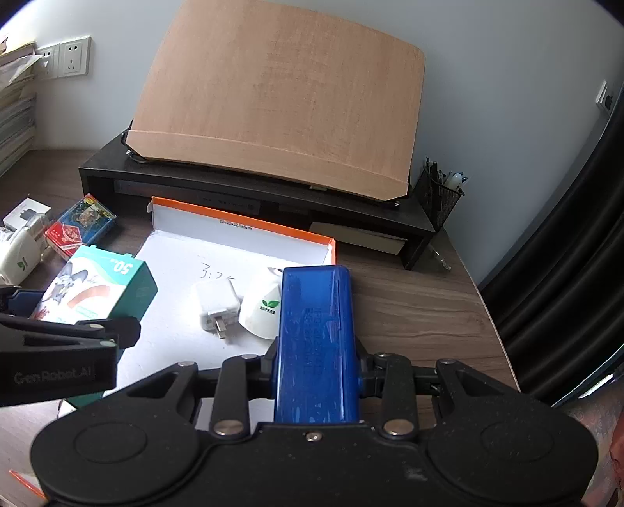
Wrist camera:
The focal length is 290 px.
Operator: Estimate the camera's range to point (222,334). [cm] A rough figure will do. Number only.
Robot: 26
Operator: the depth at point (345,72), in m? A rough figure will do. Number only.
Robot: 0.33
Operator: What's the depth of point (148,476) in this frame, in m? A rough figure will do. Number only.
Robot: 0.04
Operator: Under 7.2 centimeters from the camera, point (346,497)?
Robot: Yes
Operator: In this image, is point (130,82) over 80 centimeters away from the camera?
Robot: No
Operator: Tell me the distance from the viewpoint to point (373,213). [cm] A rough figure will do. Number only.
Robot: 36
